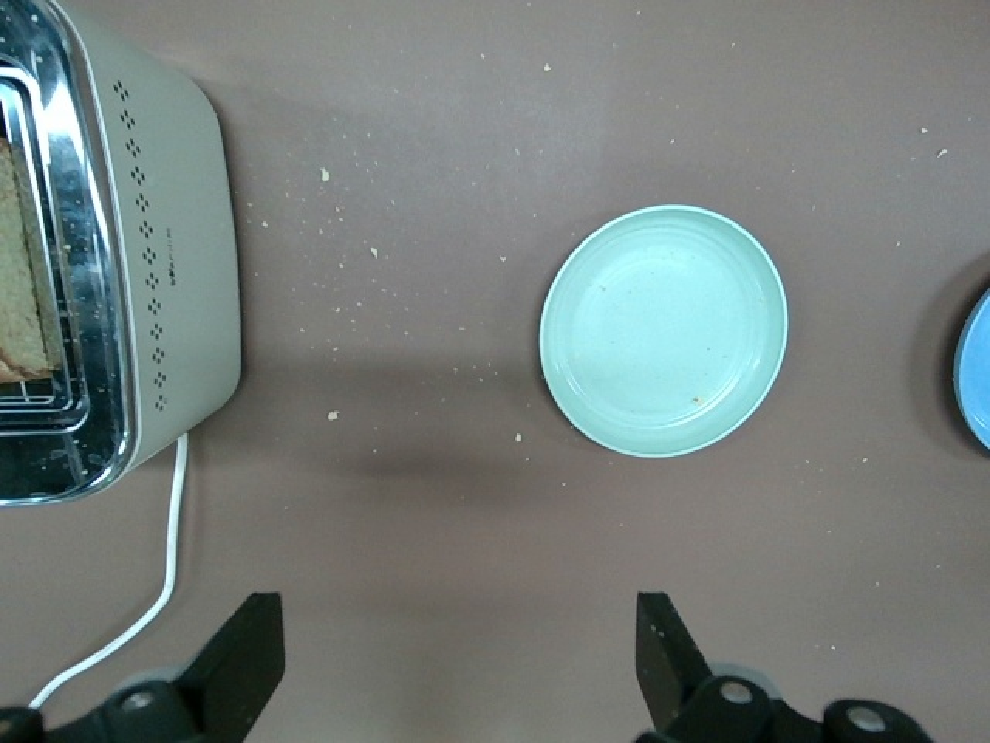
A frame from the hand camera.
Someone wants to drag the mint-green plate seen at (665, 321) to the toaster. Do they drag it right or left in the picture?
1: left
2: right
1: left

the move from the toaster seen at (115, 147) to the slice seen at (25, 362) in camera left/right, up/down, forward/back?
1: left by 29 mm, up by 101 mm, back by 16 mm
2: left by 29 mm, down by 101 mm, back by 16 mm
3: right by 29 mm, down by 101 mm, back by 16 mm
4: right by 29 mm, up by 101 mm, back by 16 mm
2: left by 29 mm, down by 101 mm, back by 16 mm

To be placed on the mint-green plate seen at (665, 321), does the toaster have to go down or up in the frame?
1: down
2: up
1: down

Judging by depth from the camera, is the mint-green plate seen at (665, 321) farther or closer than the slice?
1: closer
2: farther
2: farther

